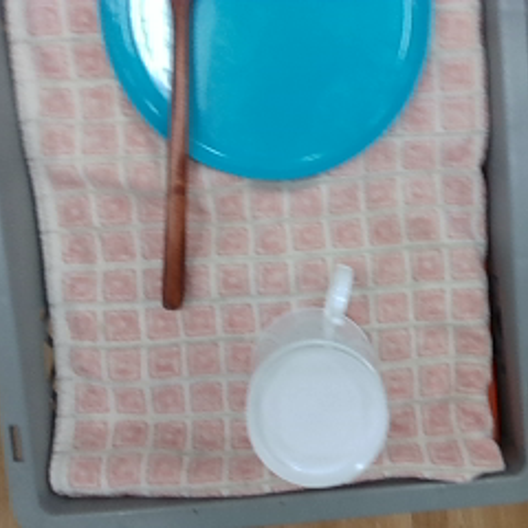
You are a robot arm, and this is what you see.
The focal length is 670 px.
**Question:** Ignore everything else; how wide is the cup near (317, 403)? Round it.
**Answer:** I'd estimate 6 cm.

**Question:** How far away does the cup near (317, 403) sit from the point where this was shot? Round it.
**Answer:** That's 31 cm.

